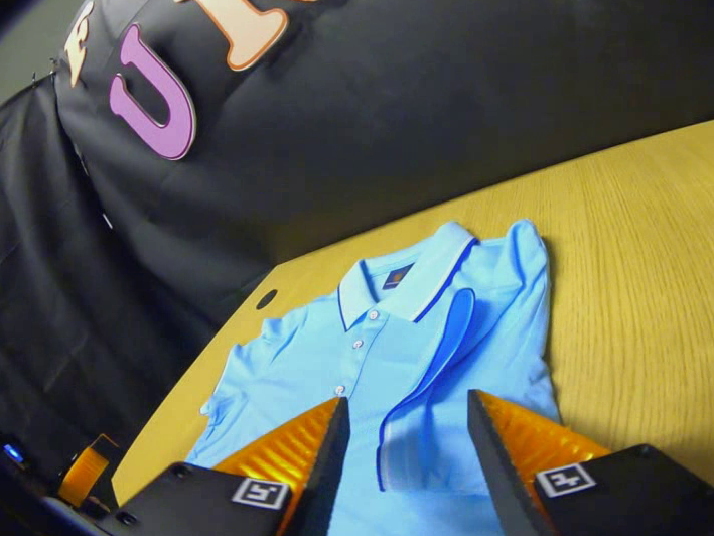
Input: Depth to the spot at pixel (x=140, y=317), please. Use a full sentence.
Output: The spot at pixel (x=140, y=317) is at a depth of 32.4 inches.
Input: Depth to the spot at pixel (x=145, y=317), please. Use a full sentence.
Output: The spot at pixel (x=145, y=317) is at a depth of 33.0 inches.
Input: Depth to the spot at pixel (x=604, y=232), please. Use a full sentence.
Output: The spot at pixel (x=604, y=232) is at a depth of 8.0 inches.
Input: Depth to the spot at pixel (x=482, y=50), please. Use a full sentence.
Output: The spot at pixel (x=482, y=50) is at a depth of 9.6 inches.
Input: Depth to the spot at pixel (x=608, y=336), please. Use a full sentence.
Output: The spot at pixel (x=608, y=336) is at a depth of 5.6 inches.
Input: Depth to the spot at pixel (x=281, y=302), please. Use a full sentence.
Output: The spot at pixel (x=281, y=302) is at a depth of 20.9 inches.
